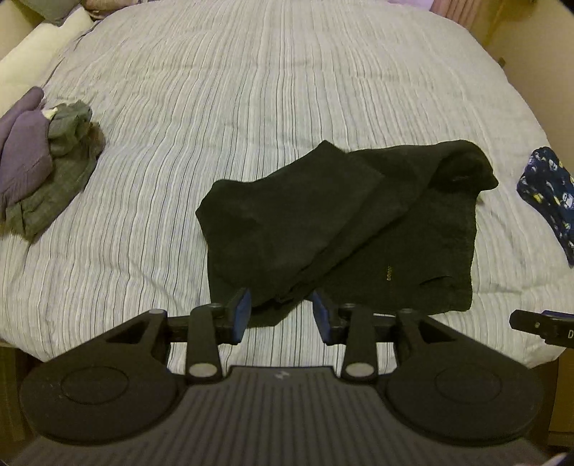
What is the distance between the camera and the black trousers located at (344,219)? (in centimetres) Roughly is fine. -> 36 centimetres.
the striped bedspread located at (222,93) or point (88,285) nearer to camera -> Point (88,285).
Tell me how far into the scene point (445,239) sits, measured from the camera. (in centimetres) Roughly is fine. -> 36 centimetres.
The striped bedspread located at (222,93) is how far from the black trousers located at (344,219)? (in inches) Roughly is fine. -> 16 inches.
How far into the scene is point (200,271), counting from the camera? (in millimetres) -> 352 millimetres.
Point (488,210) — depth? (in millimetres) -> 412 millimetres.
